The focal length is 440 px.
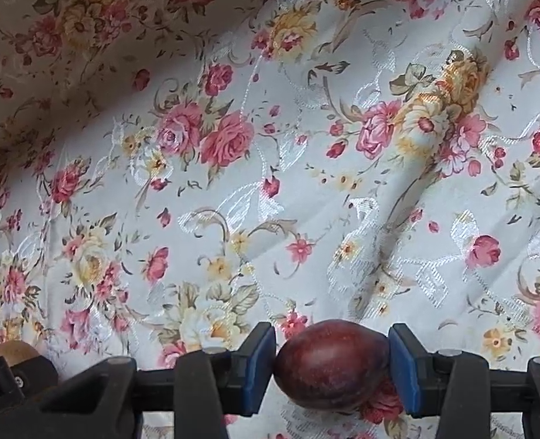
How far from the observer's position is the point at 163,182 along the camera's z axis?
218 mm

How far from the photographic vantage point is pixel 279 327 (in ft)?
0.60

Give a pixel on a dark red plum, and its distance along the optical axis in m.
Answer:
(332, 364), 0.121 m

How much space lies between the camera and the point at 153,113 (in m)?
0.23

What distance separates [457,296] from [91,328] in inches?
7.19

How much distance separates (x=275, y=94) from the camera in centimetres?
19.8

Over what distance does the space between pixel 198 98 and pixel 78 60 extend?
7.6 centimetres

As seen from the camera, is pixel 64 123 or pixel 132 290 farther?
pixel 64 123

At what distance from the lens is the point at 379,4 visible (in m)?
0.18

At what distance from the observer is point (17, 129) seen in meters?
0.26

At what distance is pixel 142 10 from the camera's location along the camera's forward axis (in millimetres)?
200

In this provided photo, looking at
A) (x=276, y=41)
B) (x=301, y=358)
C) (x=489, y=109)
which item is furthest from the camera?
(x=276, y=41)

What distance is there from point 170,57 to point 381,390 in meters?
0.19

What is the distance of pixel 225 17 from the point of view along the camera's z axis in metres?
0.21

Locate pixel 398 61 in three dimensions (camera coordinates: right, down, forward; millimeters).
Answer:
(57, -73, 185)

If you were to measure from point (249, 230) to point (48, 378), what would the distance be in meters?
0.13

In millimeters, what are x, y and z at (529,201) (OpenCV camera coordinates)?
(106, -8, 158)

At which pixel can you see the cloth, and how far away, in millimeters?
(382, 136), 178 millimeters

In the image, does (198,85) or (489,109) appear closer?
(489,109)
